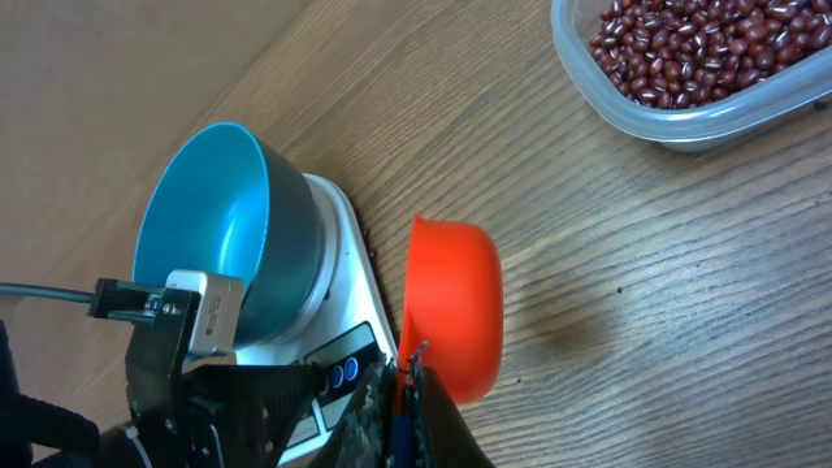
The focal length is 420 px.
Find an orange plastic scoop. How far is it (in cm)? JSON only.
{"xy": [455, 278], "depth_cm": 12.1}
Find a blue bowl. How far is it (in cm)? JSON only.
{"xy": [232, 219], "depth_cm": 36.5}
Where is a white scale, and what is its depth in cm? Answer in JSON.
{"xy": [339, 329], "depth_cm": 30.0}
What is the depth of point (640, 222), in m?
0.227
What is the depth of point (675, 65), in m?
0.191
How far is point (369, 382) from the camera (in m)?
0.081
